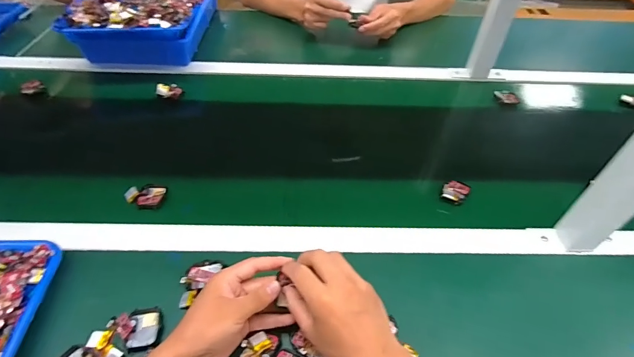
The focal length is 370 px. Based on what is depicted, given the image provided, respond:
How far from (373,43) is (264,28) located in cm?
28.1

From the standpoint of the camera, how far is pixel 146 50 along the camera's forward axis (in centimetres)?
75.5

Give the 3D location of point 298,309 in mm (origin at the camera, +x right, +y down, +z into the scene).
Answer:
(-19, 133, 375)

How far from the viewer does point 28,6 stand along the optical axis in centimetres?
90.0

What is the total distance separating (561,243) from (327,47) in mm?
677

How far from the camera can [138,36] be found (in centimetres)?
72.5

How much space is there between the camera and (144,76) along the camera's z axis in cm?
83.1

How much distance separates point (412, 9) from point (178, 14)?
0.552m

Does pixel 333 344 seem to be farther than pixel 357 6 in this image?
No

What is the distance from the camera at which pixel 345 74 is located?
83.2 centimetres

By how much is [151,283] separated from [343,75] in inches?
22.97

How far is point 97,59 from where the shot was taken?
2.534ft

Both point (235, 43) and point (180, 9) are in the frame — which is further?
point (235, 43)

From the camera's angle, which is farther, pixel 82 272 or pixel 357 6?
pixel 357 6

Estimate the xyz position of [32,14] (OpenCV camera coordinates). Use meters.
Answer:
(-0.695, -0.402, 0.903)

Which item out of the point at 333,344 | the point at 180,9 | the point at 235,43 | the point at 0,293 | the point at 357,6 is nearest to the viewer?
the point at 333,344

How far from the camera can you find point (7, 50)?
0.797m

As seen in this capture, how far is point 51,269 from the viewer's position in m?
0.433

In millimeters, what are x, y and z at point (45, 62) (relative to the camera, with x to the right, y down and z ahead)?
(-558, -238, 758)

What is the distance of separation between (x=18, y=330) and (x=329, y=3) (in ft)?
2.514

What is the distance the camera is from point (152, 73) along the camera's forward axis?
0.812m

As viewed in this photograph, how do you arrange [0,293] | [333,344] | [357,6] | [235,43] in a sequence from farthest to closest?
[357,6]
[235,43]
[0,293]
[333,344]

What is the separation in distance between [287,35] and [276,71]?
0.178 metres
